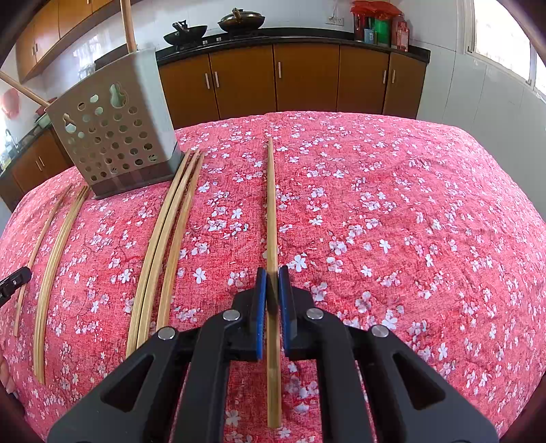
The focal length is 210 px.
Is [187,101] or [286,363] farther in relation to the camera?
[187,101]

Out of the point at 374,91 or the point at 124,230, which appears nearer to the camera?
the point at 124,230

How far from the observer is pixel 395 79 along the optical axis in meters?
1.031

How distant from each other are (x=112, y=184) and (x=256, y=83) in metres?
1.187

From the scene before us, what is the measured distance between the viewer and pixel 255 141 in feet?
0.788

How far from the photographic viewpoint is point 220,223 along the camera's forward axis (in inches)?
6.22

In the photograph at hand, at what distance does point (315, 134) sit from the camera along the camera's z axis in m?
0.250

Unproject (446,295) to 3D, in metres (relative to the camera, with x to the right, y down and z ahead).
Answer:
(0.121, 0.052, 0.102)

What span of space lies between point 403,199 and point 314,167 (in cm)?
9.2

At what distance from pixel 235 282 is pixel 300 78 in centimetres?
132.7

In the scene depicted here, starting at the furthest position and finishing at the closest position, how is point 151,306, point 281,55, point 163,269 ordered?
point 281,55 → point 163,269 → point 151,306

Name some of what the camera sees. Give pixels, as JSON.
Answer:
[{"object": "blown-out window", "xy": [504, 37]}]

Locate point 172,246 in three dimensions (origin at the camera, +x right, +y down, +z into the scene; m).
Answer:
(-0.073, 0.018, 0.140)

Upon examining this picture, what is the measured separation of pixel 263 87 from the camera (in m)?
1.095

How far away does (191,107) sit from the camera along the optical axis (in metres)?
1.119

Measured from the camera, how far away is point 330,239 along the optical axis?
0.143 meters

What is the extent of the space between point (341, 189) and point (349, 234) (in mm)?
50

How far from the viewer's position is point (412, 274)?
4.61 inches
